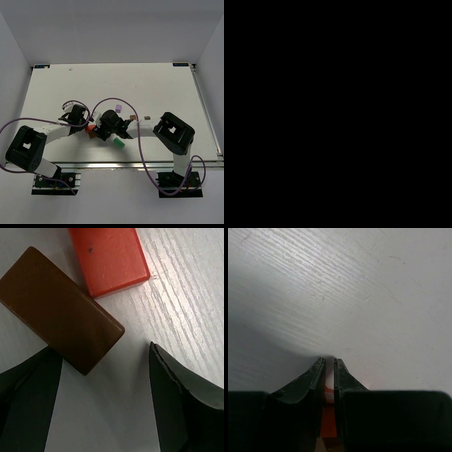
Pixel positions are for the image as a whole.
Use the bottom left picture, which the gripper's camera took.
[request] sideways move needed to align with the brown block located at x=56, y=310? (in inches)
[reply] left 0.8
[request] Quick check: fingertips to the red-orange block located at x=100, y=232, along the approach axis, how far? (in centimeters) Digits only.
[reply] 2.6
